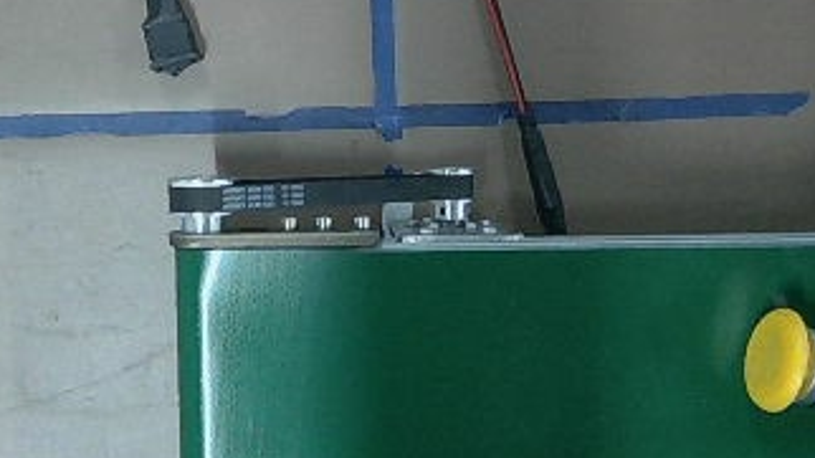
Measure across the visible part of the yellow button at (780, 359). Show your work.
Actual span ≈ 3.8 cm
Edges: (780, 309), (780, 411)
Span in pixels = 411 − 309 = 102 px
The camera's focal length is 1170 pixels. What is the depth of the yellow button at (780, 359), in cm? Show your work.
Depth = focal length × actual span ÷ span in pixels = 1170 × 3.8 ÷ 102 = 43.6 cm
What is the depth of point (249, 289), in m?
0.448
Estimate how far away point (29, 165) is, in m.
0.521
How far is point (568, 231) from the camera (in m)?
0.522
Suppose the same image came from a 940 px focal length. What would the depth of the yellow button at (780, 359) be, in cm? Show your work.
Depth = focal length × actual span ÷ span in pixels = 940 × 3.8 ÷ 102 = 35.0 cm
